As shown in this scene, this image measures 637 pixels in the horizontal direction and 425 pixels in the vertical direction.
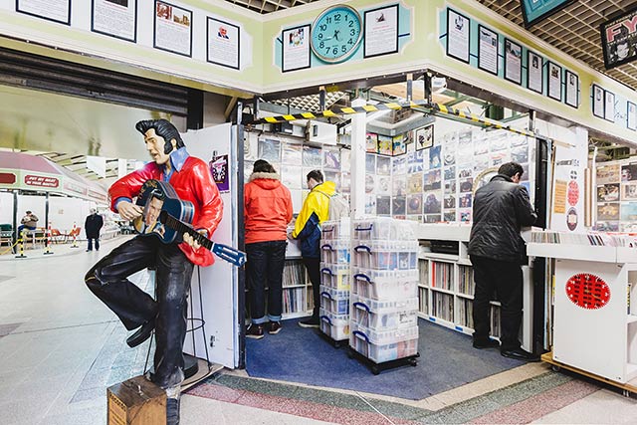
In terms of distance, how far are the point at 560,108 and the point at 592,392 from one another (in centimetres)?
248

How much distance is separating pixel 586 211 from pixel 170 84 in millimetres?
4197

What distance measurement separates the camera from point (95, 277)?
2.00 m

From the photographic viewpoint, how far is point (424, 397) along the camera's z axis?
86.8 inches

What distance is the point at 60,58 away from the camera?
205cm

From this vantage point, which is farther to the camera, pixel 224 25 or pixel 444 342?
pixel 444 342

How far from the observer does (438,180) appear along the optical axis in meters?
4.90

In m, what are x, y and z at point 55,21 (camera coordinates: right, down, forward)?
(-1.52, -1.11, 1.88)

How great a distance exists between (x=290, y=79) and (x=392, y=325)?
211 centimetres

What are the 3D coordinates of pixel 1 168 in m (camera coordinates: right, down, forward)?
(-11.75, -1.62, 12.05)

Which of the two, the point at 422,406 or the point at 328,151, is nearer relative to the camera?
the point at 422,406

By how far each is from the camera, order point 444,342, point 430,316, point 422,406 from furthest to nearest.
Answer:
point 430,316, point 444,342, point 422,406

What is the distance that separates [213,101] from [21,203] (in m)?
16.2

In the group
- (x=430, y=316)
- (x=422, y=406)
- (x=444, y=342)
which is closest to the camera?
(x=422, y=406)

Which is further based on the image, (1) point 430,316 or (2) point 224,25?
(1) point 430,316

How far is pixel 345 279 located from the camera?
3113mm

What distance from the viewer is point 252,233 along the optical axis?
10.9 ft

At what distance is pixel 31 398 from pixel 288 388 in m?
1.67

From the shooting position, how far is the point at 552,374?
2572mm

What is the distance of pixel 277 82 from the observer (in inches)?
101

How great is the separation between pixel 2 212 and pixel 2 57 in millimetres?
16131

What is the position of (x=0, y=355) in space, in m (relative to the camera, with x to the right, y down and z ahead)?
(-2.74, 1.23, 2.80)

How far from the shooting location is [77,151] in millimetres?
5305
